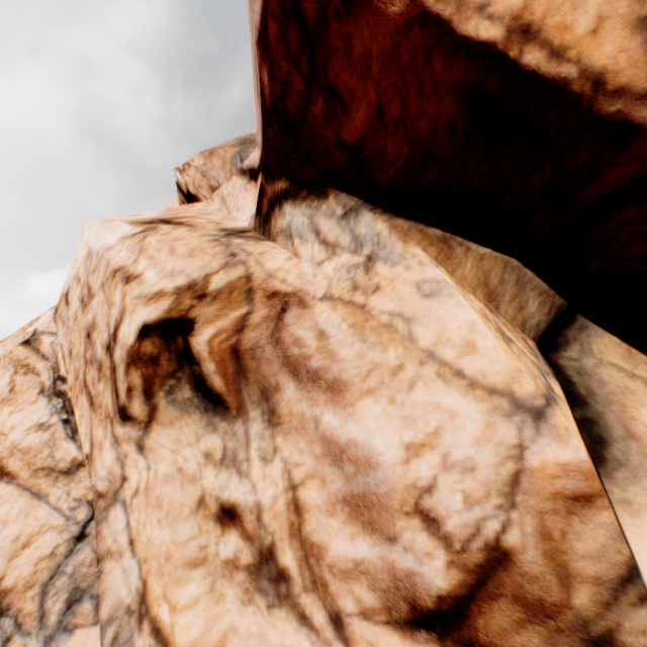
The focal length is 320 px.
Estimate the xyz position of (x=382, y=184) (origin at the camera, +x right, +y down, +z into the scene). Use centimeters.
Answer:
(85, -199, 463)

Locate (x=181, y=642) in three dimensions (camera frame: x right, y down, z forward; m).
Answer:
(-1.69, 3.79, 3.84)

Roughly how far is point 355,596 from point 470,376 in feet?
8.11

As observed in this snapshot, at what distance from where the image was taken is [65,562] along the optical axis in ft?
32.1

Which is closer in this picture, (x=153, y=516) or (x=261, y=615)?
(x=261, y=615)

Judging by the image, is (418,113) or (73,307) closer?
(418,113)

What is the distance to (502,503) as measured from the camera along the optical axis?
267 cm

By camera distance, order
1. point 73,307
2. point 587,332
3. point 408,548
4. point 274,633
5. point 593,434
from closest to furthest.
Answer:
point 408,548 → point 593,434 → point 274,633 → point 587,332 → point 73,307

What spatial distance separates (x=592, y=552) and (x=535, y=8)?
452 cm

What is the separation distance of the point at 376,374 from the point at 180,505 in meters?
3.30

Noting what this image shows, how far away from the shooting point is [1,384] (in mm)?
10695

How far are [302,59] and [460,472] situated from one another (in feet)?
15.0

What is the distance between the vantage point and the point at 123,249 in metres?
5.16

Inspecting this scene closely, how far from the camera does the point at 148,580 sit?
14.0 feet

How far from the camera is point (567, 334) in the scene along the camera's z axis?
4207 mm

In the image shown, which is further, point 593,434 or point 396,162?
point 396,162

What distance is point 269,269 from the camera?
452 centimetres

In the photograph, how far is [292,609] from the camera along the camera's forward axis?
3561mm

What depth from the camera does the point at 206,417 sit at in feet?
13.2

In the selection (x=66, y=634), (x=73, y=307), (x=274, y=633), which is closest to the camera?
(x=274, y=633)

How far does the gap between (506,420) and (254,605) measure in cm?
361

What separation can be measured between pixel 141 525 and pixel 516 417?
497 cm

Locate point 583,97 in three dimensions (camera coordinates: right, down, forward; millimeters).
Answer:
(2417, -2098, 3004)
